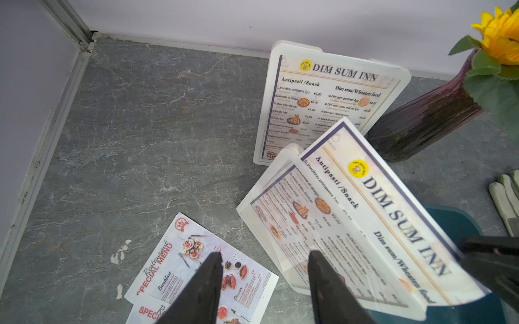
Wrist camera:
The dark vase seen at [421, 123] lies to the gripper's right.
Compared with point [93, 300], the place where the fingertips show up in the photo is higher.
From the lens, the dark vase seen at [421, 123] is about 13 in away.
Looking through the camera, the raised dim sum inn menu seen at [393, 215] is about 5 in away.
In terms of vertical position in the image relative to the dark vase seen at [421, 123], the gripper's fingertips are further down.
